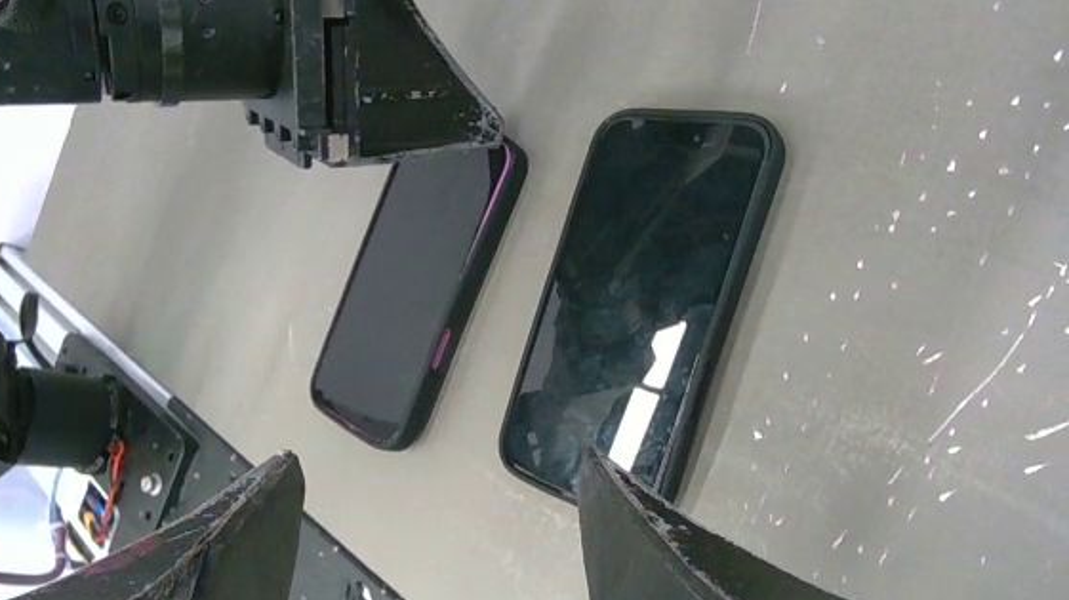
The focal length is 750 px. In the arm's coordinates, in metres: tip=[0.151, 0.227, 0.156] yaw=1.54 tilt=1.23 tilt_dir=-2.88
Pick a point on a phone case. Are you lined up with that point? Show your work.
Phone case: at (673, 471)
Going straight down, the gripper lands at: (702, 510)
Error right in the picture ≈ -0.005 m
Error up in the picture ≈ 0.013 m
Picture right, in the arm's axes = (cos(yaw), sin(yaw)) = (cos(1.54), sin(1.54)) = (0.031, 1.000)
Picture up, in the arm's axes = (-sin(yaw), cos(yaw)) = (-1.000, 0.031)
Move = error right * picture right + error up * picture up = -0.005 * (0.031, 1.000) + 0.013 * (-1.000, 0.031) = (-0.013, -0.005) m
Target = tip + move = (0.151, 0.227) + (-0.013, -0.005) = (0.138, 0.222) m
Length of the move = sqrt((-0.013)^2 + (-0.005)^2) = 0.014 m
Lined up (within 0.02 m)? 0.014 < 0.02, so yes
